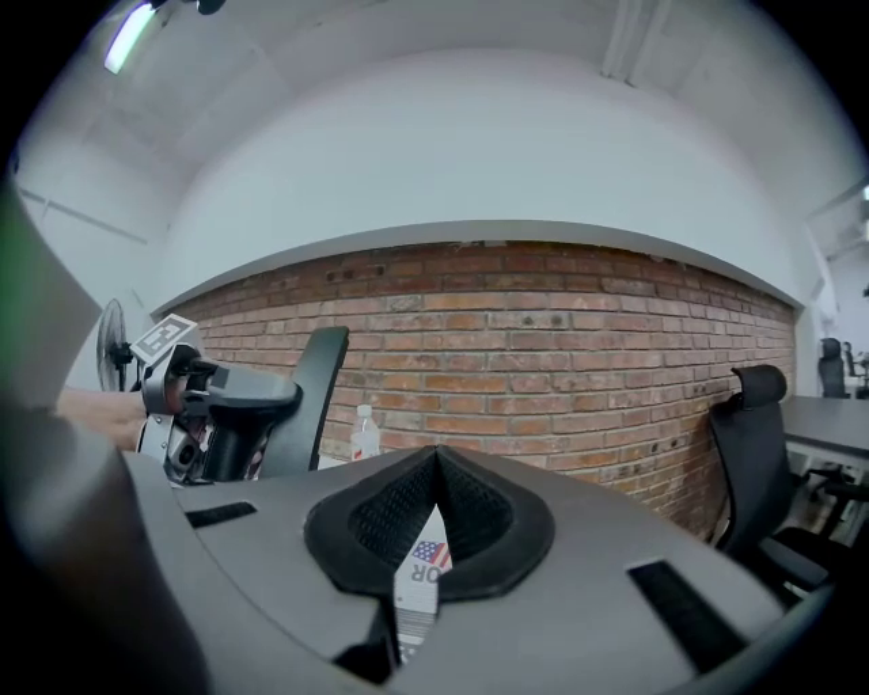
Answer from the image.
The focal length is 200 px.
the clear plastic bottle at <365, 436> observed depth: 43.3 centimetres.
